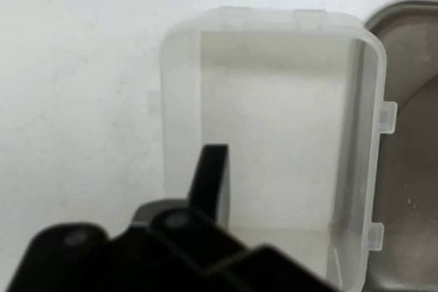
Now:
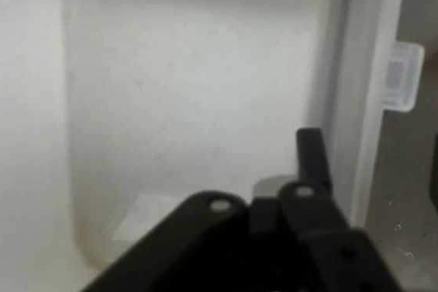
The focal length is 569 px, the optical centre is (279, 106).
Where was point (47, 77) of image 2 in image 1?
[193, 117]
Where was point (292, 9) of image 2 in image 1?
[331, 72]
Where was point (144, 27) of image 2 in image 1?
[246, 85]
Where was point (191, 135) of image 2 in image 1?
[274, 145]
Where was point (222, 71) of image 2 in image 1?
[291, 108]
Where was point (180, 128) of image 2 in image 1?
[267, 142]
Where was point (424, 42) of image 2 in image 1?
[410, 83]
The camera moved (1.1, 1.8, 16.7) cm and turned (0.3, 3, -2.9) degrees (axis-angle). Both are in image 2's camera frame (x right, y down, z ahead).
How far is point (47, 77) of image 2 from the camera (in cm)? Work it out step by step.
Match in image 1: (193, 117)
Lens distortion: small
Corrected for the turn = (193, 117) rotated by (-0.3, -3, 2.9) degrees = (162, 115)
Shift in x = 162 - 47 = 115 px
Pixels from centre = 162 - 279 = -117 px
Depth = (focal length · move right - pixels from centre · move ahead) / shift = (569 · 1.1 - (-117) · 16.7) / 115 = (625.9 - (-1953.9)) / 115 = 2579.8 / 115 = 22.4 cm
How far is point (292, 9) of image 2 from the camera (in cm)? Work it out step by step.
Match in image 1: (331, 72)
Lens distortion: small
Corrected for the turn = (331, 72) rotated by (-0.3, -3, 2.9) degrees = (303, 77)
Shift in y = 77 - 9 = 68 px
Pixels from centre = 77 - 106 = -29 px
Depth = (focal length · move down - pixels from centre · move ahead) / shift = (569 · 1.8 - (-29) · 16.7) / 68 = (1024.2 - (-484.3)) / 68 = 1508.5 / 68 = 22.2 cm
